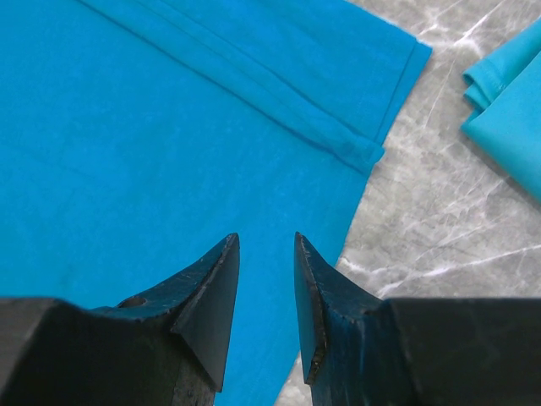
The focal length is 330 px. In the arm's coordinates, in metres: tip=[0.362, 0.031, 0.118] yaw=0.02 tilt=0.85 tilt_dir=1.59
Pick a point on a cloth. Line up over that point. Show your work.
Cloth: at (167, 126)
Going straight down, the gripper lands at: (271, 221)
Gap right in the image ≈ -0.079 m
Gap up in the image ≈ 0.073 m
Image right, in the arm's axes = (cos(yaw), sin(yaw)) = (cos(0.02), sin(0.02)) = (1.000, 0.020)
Image up, in the arm's axes = (-sin(yaw), cos(yaw)) = (-0.020, 1.000)
Move = gap right · image right + gap up · image up = -0.079 · (1.000, 0.020) + 0.073 · (-0.020, 1.000) = (-0.080, 0.071) m
Target = tip + move = (0.362, 0.031) + (-0.080, 0.071) = (0.282, 0.102) m
Distance to move = √((-0.080)² + 0.071²) = 0.107 m
Lined up before the move (within 0.02 m)? 0.107 ≥ 0.02, so no
